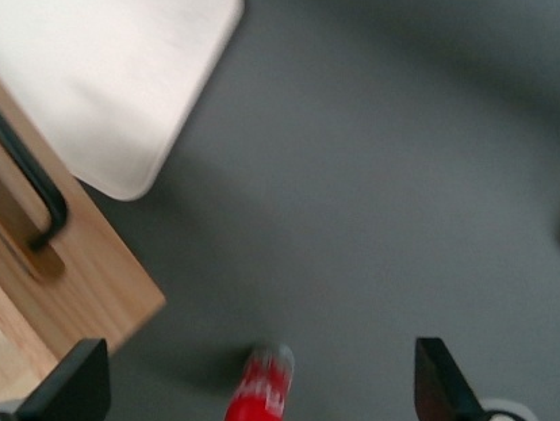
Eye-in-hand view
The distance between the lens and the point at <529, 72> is 51 centimetres.
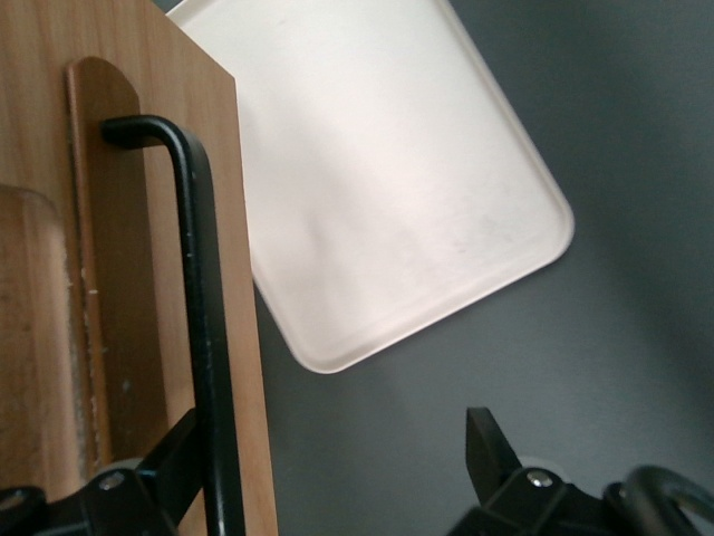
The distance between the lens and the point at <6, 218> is 13 centimetres.
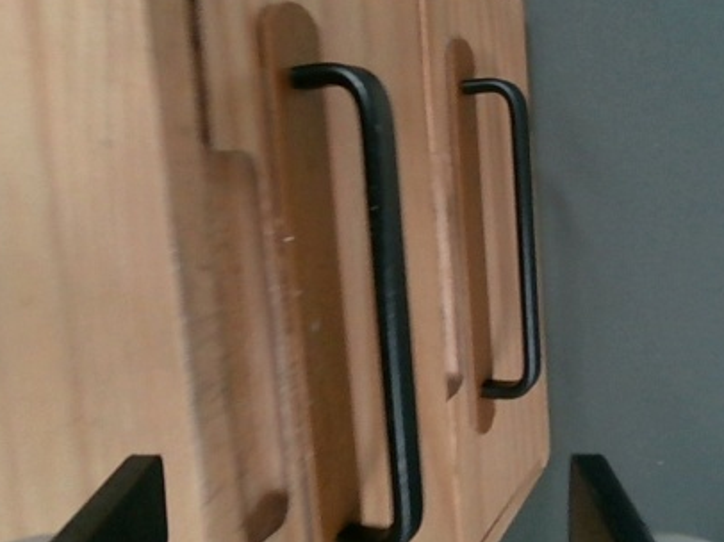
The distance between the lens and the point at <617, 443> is 48 centimetres.
